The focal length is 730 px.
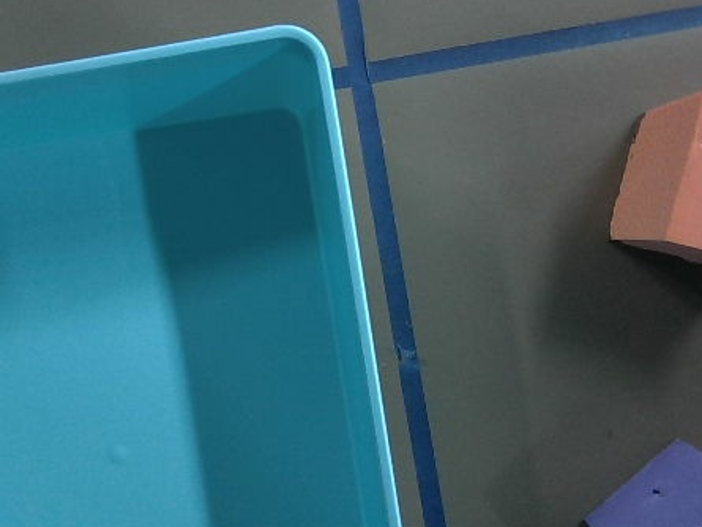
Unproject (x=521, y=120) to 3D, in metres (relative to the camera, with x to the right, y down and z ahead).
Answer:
(0.078, -0.066, 0.344)

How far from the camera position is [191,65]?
0.25m

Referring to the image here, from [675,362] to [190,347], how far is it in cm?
22.7

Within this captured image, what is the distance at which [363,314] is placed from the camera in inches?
9.55

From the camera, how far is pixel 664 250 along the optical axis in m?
0.33

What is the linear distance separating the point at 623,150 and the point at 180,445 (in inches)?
9.74

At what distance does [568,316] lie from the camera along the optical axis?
1.150 ft

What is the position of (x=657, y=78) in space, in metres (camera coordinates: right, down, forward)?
(0.141, -0.086, 0.346)

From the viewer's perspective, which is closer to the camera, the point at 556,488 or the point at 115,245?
the point at 115,245

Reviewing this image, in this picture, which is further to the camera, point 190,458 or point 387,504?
point 190,458

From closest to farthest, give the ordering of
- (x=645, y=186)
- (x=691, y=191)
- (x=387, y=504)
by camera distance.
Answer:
(x=387, y=504)
(x=691, y=191)
(x=645, y=186)

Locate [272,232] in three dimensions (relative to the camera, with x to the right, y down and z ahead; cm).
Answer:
(-3.7, -1.4, 33.8)

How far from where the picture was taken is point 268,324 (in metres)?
0.34

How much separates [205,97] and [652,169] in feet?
0.63

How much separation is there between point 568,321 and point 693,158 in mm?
93

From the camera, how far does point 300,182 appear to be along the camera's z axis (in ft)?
1.11

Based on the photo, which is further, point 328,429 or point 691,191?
point 328,429

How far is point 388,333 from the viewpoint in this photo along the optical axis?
13.62 inches

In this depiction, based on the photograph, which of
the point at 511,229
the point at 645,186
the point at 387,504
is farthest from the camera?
the point at 511,229

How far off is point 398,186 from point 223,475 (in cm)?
15.8

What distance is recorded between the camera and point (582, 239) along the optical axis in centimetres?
34.9

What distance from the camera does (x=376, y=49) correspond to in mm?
338

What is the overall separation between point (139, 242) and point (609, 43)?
23.5cm
